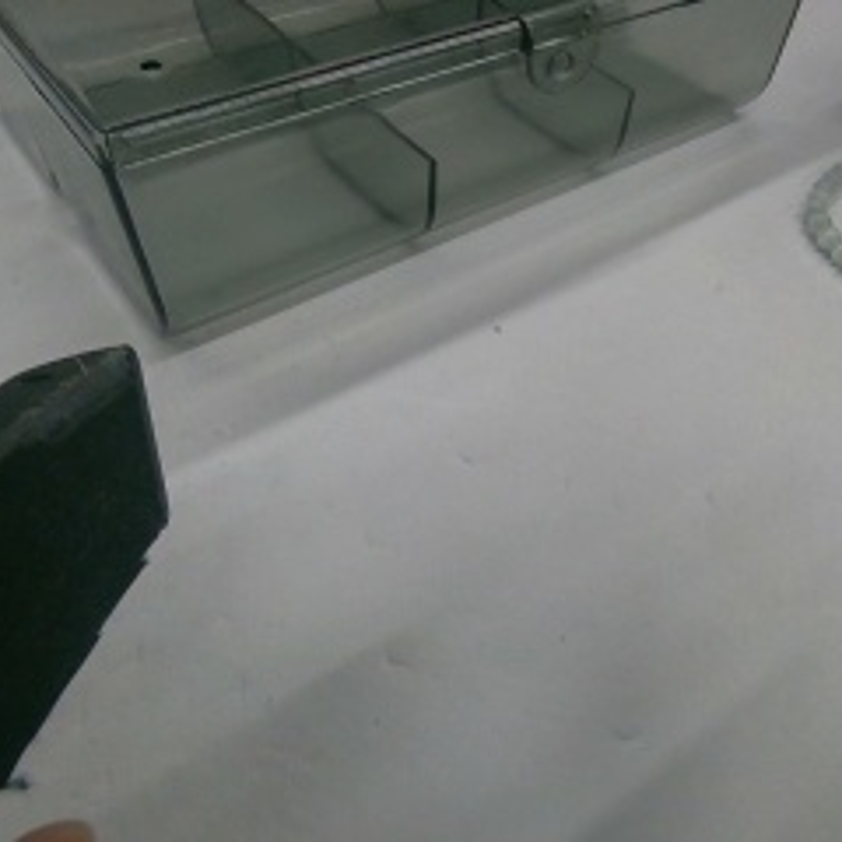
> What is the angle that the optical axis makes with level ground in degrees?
51 degrees
